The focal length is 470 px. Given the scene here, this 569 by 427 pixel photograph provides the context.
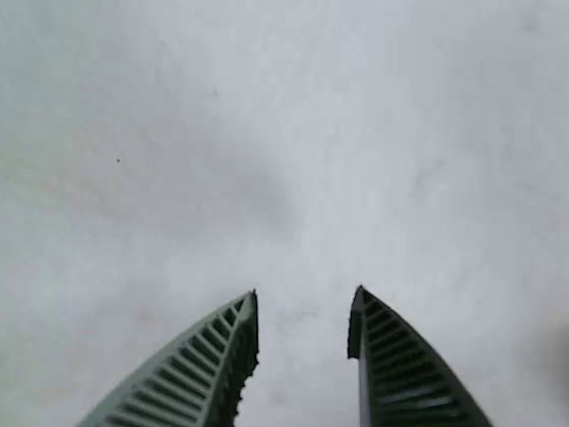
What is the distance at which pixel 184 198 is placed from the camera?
0.140 metres

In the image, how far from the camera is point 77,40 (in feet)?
0.435

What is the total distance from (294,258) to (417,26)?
7.9 cm

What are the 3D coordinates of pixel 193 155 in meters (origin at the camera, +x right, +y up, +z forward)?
(-0.027, 0.017, 0.139)

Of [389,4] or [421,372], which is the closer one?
[421,372]

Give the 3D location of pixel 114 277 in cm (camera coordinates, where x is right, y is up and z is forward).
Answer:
(-5.2, -2.0, 14.2)

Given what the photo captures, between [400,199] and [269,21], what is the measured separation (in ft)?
0.218

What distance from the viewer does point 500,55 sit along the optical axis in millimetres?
145

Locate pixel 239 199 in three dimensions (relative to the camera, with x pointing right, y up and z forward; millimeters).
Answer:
(-14, 4, 141)

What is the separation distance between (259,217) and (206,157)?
0.024m

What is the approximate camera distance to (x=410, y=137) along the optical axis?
14.4 cm

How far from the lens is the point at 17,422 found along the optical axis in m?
0.147

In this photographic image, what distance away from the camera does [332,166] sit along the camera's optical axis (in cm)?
14.3

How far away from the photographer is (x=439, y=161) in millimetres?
146

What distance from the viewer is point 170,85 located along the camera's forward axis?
13.6 cm

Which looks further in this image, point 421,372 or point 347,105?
point 347,105

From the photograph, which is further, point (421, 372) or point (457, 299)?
point (457, 299)

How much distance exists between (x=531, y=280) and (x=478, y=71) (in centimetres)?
7.0

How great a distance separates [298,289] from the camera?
0.147 meters

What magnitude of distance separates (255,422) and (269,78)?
0.357 ft

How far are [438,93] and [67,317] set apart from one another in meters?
0.133
